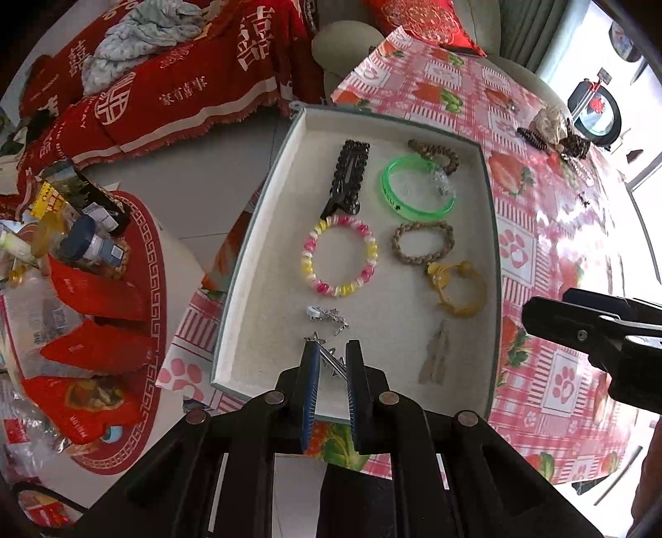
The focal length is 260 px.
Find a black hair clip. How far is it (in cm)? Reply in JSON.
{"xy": [346, 186], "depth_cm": 23.1}
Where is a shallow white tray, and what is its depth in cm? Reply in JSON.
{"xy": [394, 314], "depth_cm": 20.4}
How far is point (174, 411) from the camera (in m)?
0.395
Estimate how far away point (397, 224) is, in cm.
22.7
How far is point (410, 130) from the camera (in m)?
0.243
